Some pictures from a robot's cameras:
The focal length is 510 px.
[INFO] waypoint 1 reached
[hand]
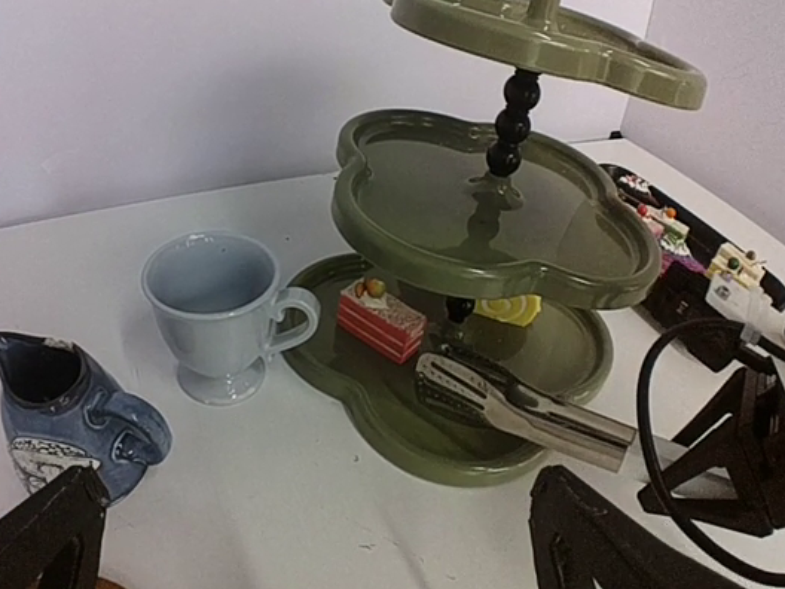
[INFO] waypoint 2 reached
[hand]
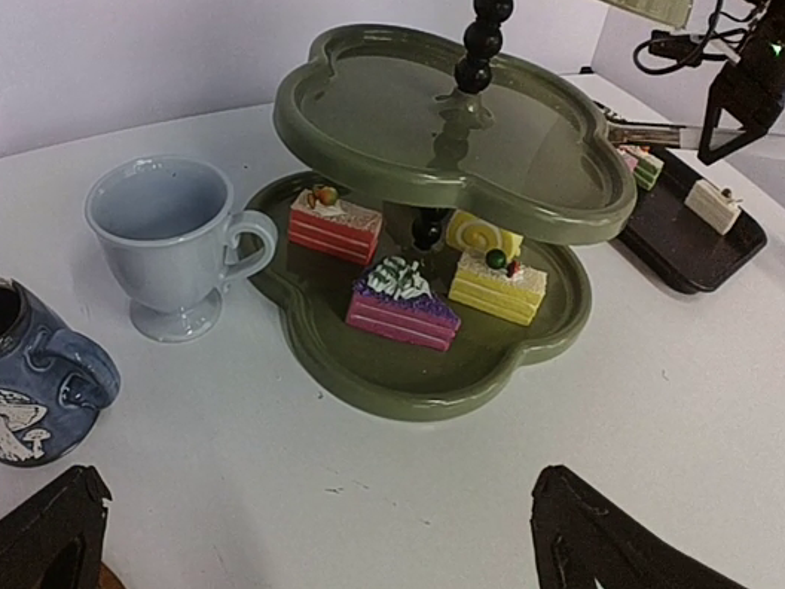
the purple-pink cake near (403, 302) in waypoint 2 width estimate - 2.8in
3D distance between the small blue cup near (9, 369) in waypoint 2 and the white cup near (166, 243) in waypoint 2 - 4.0in
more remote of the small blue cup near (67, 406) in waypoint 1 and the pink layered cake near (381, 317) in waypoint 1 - the pink layered cake
